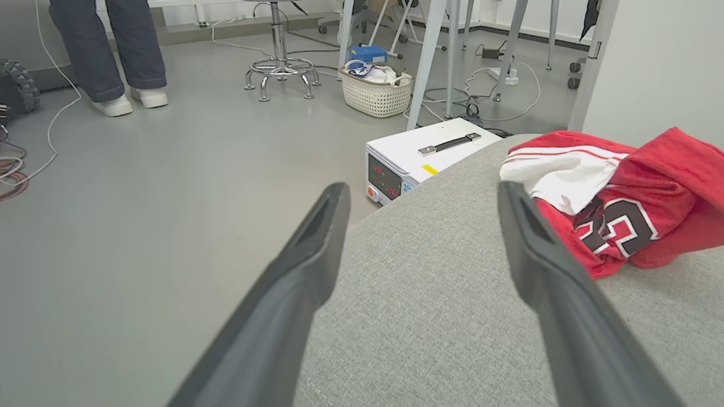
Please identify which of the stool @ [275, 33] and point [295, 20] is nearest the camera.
the stool @ [275, 33]
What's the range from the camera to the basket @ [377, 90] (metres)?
roughly 1.4 m
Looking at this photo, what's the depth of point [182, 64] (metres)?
roughly 2.3 m
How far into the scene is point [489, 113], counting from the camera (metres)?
roughly 1.6 m
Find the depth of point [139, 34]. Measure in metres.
roughly 1.3 m
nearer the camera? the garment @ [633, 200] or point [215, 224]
the garment @ [633, 200]
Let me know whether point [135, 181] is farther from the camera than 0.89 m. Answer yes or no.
yes
